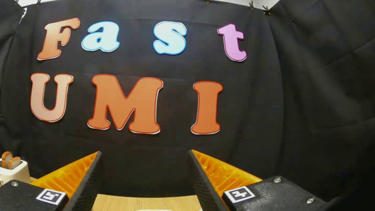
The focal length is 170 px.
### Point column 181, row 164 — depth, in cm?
about 80.1 cm

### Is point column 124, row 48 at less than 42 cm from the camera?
no

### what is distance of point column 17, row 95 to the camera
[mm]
about 633 mm

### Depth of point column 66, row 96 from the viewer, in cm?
about 70.6 cm

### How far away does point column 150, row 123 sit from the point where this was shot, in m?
about 0.778 m

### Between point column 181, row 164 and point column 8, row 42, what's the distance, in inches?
about 54.0 in

